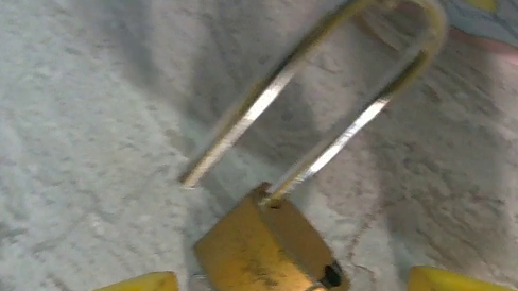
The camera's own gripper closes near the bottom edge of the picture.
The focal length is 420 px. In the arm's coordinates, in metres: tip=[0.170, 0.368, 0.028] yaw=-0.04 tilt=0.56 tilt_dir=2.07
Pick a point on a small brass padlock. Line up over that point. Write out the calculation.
Small brass padlock: pixel (265, 266)
Going straight down, the gripper lands at: (293, 290)
Offset right in the image ≈ -0.004 m
Offset up in the image ≈ 0.008 m
Image right, in the arm's axes = (cos(yaw), sin(yaw)) = (cos(-0.04), sin(-0.04)) = (0.999, -0.040)
Image up, in the arm's axes = (-sin(yaw), cos(yaw)) = (0.040, 0.999)
Move = offset right × image right + offset up × image up = -0.004 × (0.999, -0.040) + 0.008 × (0.040, 0.999) = (-0.004, 0.008) m
New position = tip + move = (0.170, 0.368) + (-0.004, 0.008) = (0.166, 0.376) m
Length of the move = √((-0.004)² + 0.008²) = 0.009 m
Already lined up (within 0.02 m)? 0.009 < 0.02, so yes
